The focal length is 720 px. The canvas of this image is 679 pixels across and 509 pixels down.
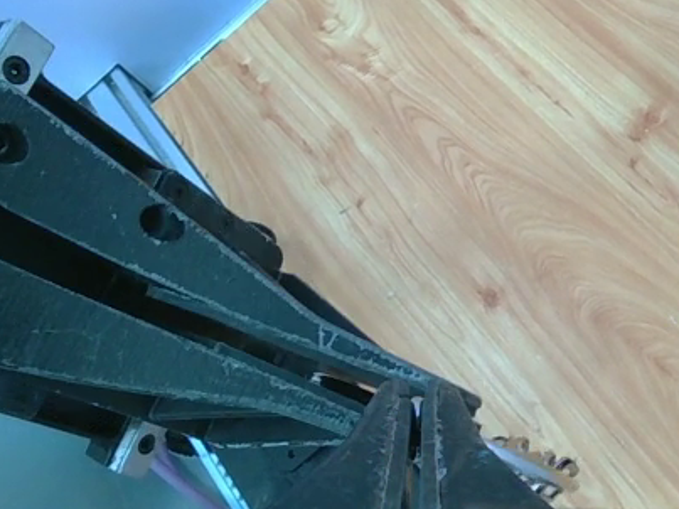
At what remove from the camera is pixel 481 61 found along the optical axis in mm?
577

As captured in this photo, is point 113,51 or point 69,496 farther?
point 113,51

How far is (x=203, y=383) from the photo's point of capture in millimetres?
155

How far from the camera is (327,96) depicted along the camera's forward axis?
2.033 feet

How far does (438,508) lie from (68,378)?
96 mm

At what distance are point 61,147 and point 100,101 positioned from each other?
0.593 m

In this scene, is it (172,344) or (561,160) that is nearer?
(172,344)

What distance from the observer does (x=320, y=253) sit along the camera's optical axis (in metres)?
0.578

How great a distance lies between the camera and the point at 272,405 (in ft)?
0.510

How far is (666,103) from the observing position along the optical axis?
1.680ft

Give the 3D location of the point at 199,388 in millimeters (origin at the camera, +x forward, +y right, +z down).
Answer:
(154, -29, 28)

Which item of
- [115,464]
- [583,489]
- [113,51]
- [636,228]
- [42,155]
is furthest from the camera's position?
[113,51]

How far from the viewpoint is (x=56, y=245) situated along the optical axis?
0.155 meters

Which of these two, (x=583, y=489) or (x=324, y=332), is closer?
(x=324, y=332)

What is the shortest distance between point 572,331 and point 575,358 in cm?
1.9

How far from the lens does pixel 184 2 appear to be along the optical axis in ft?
2.297

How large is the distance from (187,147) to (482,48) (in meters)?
0.267

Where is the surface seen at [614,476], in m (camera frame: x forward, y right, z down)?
(0.450, 0.181, 0.146)

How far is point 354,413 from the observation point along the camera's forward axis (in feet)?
0.517

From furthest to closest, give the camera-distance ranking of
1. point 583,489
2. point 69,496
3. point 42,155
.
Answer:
1. point 69,496
2. point 583,489
3. point 42,155

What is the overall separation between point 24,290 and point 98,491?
0.491 metres

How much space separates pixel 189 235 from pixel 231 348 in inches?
1.02

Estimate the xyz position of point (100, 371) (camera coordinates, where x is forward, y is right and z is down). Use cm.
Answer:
(15.0, -4.8, 2.4)
